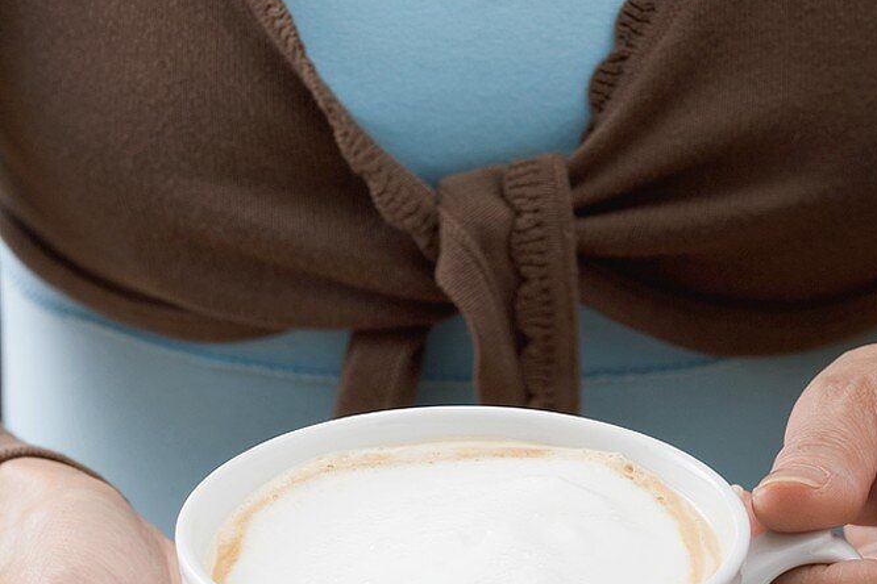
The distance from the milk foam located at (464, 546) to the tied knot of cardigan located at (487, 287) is 16.5 centimeters.
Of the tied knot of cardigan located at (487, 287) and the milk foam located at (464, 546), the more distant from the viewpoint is the tied knot of cardigan.
